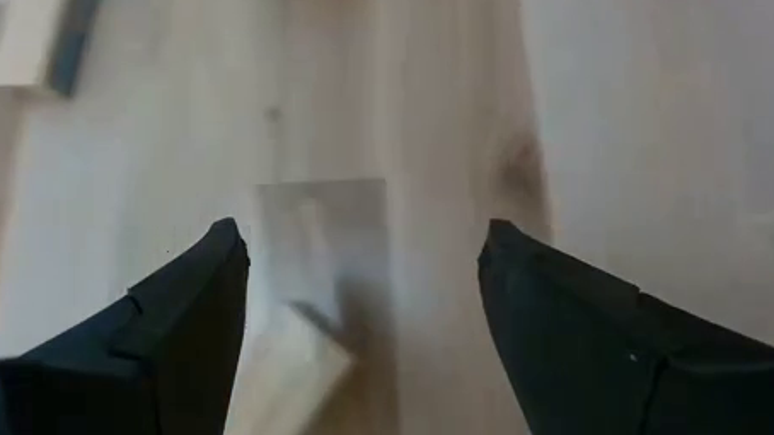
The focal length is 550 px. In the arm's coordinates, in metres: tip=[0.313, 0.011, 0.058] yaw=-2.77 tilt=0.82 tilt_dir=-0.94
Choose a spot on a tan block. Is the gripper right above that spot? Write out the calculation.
Tan block: pixel (285, 376)
Where the gripper would land: (393, 294)
Offset right in the image: about -0.026 m
Offset up in the image: about -0.021 m
Image right, in the arm's axes = (cos(yaw), sin(yaw)) = (cos(-2.77), sin(-2.77)) = (-0.932, -0.363)
Image up, in the arm's axes = (-sin(yaw), cos(yaw)) = (0.363, -0.932)
Move = offset right * image right + offset up * image up = -0.026 * (-0.932, -0.363) + (-0.021) * (0.363, -0.932) = (0.017, 0.029) m
Goal = tip + move = (0.313, 0.011) + (0.017, 0.029) = (0.330, 0.040) m
Length of the move = sqrt(0.017^2 + 0.029^2) = 0.034 m
Lined up (within 0.02 m)? 0.034 >= 0.02, so no
